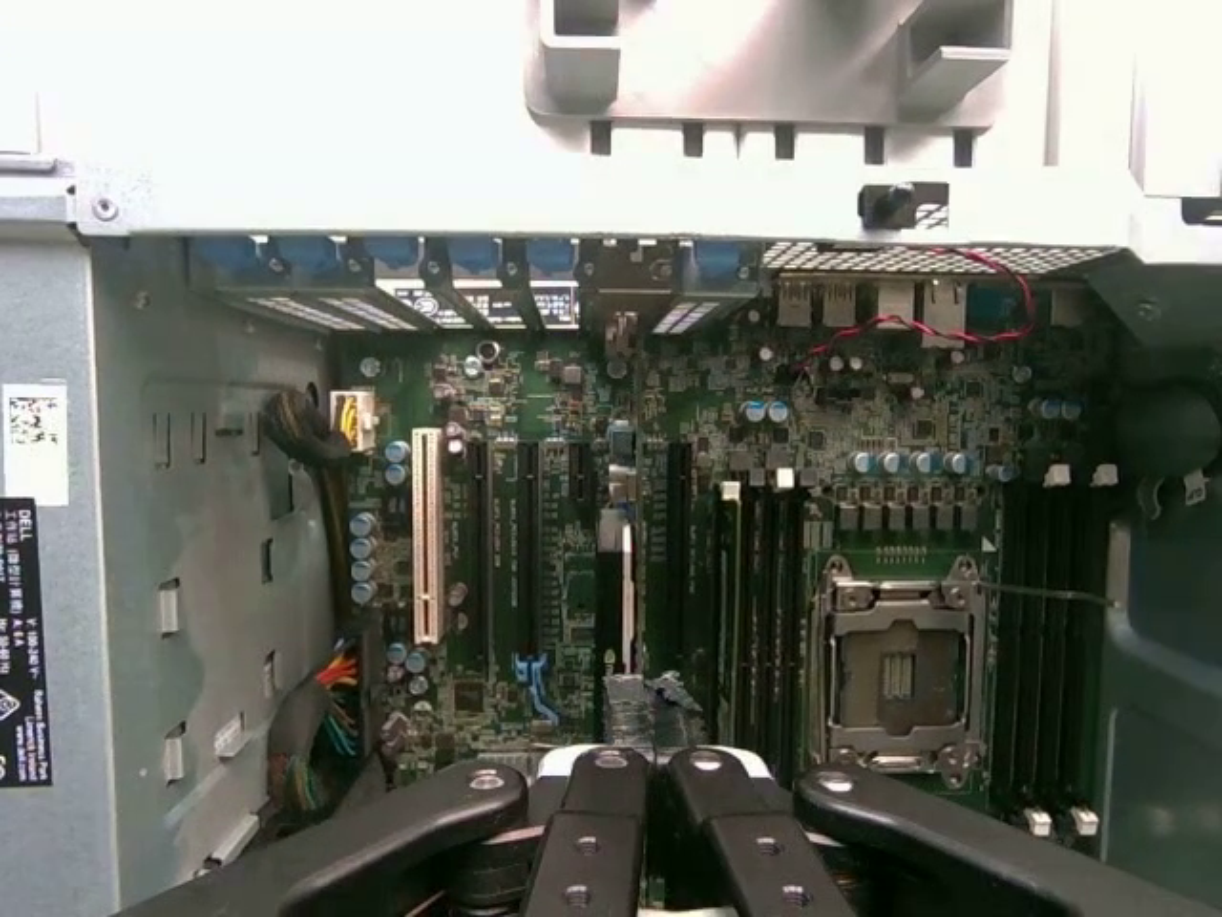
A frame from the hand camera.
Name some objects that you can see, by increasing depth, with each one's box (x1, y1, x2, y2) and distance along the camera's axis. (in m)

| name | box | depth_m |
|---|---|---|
| blue plastic clip | [447, 237, 498, 275] | 0.186 |
| blue plastic clip | [361, 237, 420, 269] | 0.186 |
| blue plastic clip | [693, 241, 743, 281] | 0.191 |
| multicolored wire bundle | [315, 646, 359, 757] | 0.278 |
| black RAM slot | [712, 497, 743, 745] | 0.297 |
| white PCI slot | [412, 428, 445, 644] | 0.297 |
| blue plastic clip | [514, 653, 559, 726] | 0.307 |
| black RAM slot | [516, 443, 542, 657] | 0.307 |
| black RAM slot | [464, 441, 495, 661] | 0.310 |
| black RAM slot | [752, 491, 783, 768] | 0.310 |
| black RAM slot | [659, 443, 699, 669] | 0.314 |
| black RAM slot | [773, 495, 808, 787] | 0.315 |
| black RAM slot | [731, 487, 762, 751] | 0.315 |
| green computer motherboard | [336, 300, 1111, 808] | 0.316 |
| black RAM slot | [1016, 489, 1048, 804] | 0.322 |

